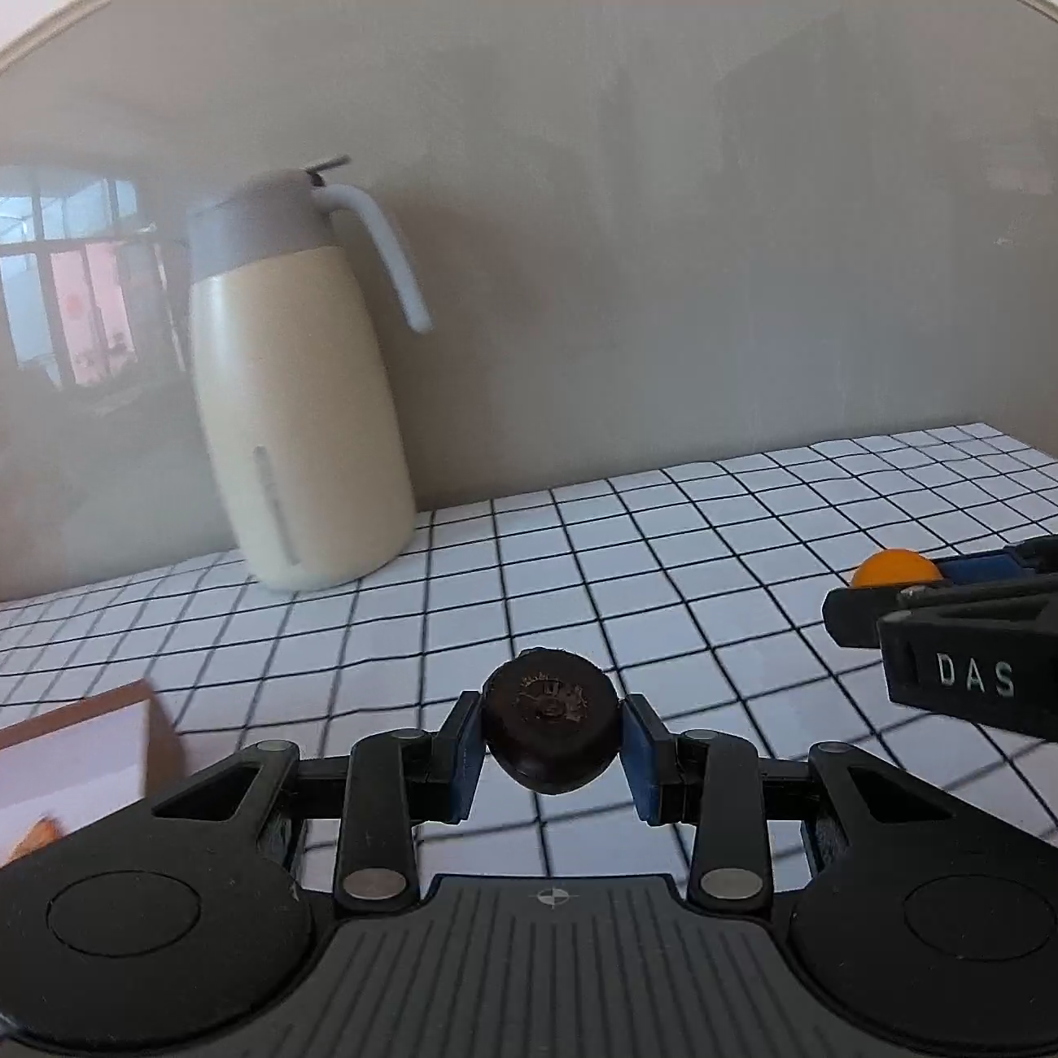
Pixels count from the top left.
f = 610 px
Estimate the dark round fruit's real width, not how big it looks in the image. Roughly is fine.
3 cm.
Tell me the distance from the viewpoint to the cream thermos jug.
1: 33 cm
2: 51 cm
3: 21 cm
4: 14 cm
1
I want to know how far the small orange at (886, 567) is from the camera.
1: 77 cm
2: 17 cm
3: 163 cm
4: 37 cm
2
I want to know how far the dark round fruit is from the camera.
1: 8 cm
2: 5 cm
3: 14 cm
3
